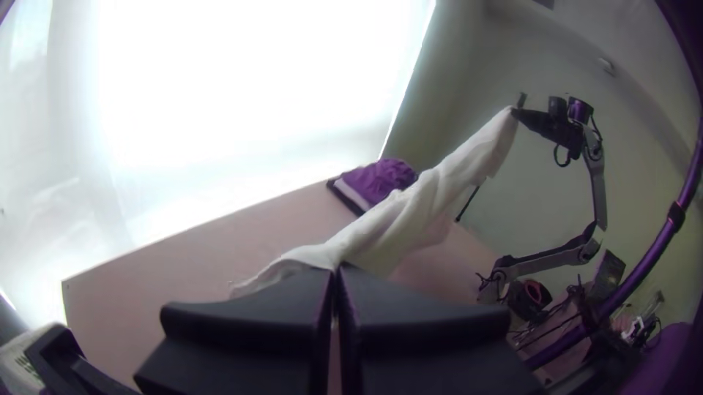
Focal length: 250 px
How far is it from pixel (302, 85) over to pixel (233, 261) (centimetres)?
Answer: 56.8
How far is it from pixel (269, 68) over to pixel (424, 132) (centimetres)?
Answer: 128.3
How far is it from pixel (194, 43) over to pixel (510, 122) (centimetres)?
Answer: 72.1
How far does pixel (134, 316) lie from the point of view of this shot (centimetres)?
Answer: 34.8
Give me the depth of pixel (233, 261). Use centimetres.
Answer: 54.0
Estimate the distance from the camera to pixel (269, 68). Use centimetres.
Answer: 62.6
How far back from the lens is pixel (424, 132) (centimetres)?
Answer: 161.8
How far from the camera would you say pixel (302, 85) is (centimetres)?
Answer: 75.0
